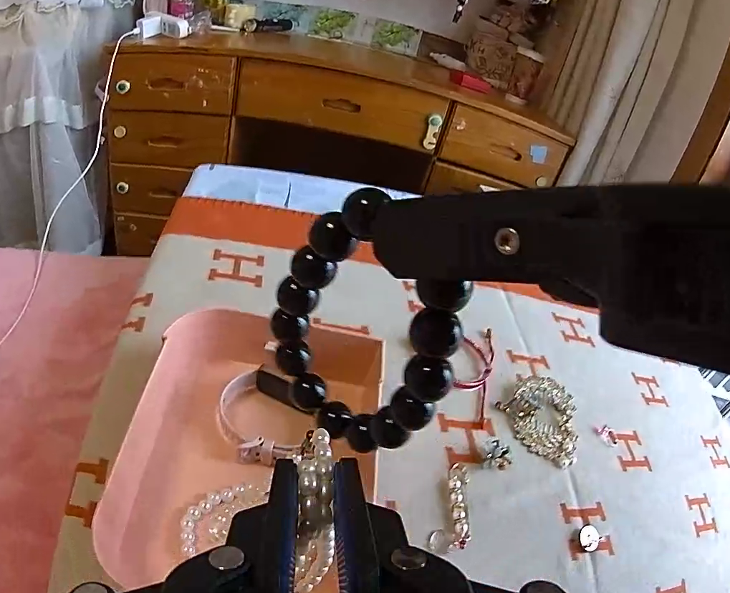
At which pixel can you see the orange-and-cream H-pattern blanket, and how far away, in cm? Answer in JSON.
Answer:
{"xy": [668, 450], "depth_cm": 34.4}

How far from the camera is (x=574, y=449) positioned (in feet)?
1.010

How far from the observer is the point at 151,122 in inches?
37.34

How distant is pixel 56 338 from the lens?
40.9 cm

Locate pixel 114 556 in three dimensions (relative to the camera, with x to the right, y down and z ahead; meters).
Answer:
(-0.116, 0.120, 0.156)

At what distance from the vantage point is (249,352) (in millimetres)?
280

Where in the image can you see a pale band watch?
(249,411)

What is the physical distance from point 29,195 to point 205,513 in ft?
3.787

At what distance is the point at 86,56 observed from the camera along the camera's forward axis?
2.810 ft

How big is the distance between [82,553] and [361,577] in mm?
196

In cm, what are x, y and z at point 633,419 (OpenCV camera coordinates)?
(26.7, 10.7, 36.2)

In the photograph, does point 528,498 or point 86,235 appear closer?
point 528,498

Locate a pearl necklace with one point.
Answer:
[314, 486]

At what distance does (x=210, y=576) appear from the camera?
0.061 metres

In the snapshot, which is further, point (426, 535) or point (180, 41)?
point (180, 41)

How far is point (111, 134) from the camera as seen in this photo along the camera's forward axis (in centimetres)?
94.9

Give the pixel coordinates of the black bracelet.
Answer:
(303, 300)

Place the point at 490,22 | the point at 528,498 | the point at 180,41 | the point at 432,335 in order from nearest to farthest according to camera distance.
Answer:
the point at 432,335 → the point at 528,498 → the point at 180,41 → the point at 490,22

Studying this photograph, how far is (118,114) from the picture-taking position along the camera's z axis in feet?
3.012

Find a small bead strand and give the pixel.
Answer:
[455,500]

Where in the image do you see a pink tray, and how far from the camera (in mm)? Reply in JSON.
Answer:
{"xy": [138, 508], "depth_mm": 193}

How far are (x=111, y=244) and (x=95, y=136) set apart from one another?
36.7 cm

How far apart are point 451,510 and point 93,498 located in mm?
216
